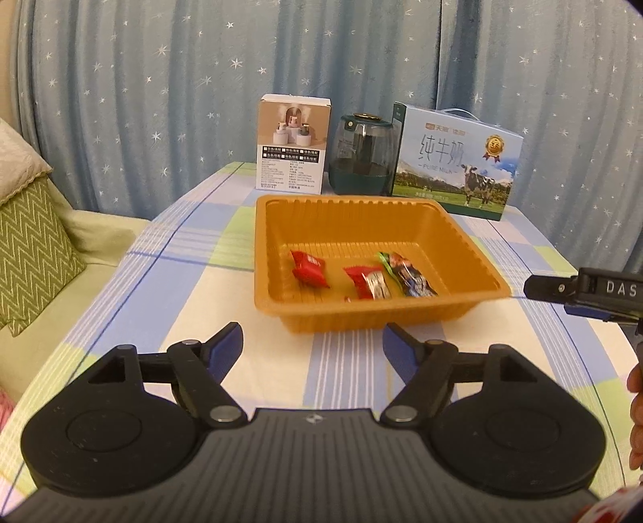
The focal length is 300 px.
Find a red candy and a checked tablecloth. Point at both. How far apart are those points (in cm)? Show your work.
Red candy: at (309, 268), depth ≈ 34.1 cm
Checked tablecloth: at (201, 282), depth ≈ 35.0 cm
Gap in the image plane ≈ 13.3 cm
Depth gap = 35.0 − 34.1 = 0.9 cm
Total distance = √(gap in the image plane² + depth gap²) = √(13.3² + 0.9²) = 13.3 cm
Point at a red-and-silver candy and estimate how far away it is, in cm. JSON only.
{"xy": [368, 282], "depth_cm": 32.0}
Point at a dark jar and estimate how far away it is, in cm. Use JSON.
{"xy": [363, 157], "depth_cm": 53.8}
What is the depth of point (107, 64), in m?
0.648
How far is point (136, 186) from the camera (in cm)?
90.5
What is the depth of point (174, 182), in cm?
84.9
